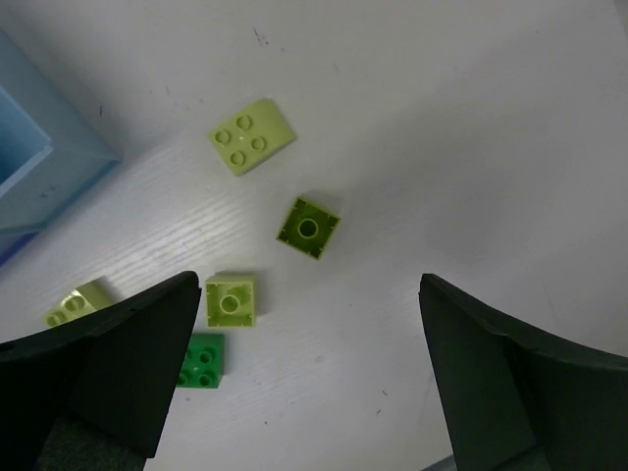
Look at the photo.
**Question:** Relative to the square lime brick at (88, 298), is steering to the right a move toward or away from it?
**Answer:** Away from

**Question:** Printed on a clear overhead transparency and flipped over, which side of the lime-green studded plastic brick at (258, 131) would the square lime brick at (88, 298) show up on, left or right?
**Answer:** Right

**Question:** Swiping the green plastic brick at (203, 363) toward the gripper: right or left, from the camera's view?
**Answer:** Right

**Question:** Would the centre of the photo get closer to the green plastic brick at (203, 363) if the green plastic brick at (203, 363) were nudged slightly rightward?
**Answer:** Yes

